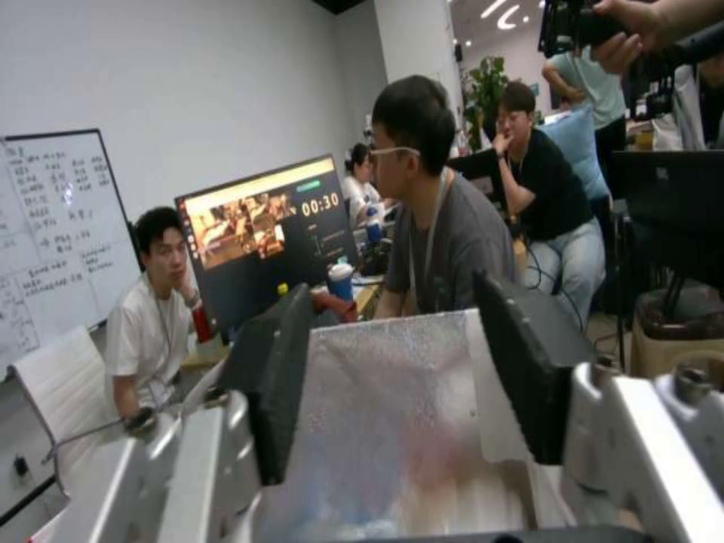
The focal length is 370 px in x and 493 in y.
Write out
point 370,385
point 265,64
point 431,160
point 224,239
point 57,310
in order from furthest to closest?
point 265,64
point 57,310
point 224,239
point 431,160
point 370,385

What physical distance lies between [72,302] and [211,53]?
6.962 ft

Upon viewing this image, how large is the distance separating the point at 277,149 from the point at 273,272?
306.2cm

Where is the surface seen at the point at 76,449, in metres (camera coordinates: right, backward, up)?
(-1.096, -1.394, -0.500)

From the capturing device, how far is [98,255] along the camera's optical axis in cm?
223.5

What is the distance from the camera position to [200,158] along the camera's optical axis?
3.129m

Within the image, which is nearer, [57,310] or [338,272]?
[338,272]

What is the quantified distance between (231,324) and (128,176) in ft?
6.097

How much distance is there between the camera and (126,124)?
8.398 ft

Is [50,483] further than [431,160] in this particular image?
Yes

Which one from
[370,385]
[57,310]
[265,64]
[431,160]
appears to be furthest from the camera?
[265,64]

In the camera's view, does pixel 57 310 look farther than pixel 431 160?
Yes

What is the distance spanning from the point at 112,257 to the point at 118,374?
3.698 ft

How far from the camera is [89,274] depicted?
2.177m

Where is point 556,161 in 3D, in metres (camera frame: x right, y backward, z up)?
(1.001, -1.879, 0.443)

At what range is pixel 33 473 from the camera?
2.020 metres

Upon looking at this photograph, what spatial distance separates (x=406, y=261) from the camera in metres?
1.218

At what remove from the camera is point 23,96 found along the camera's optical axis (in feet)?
6.677

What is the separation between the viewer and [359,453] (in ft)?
1.178

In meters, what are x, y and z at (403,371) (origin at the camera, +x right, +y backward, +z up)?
(0.039, -0.340, -0.067)

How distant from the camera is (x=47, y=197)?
2025mm

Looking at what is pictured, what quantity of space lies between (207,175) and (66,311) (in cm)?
142.0

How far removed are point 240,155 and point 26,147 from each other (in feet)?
5.813
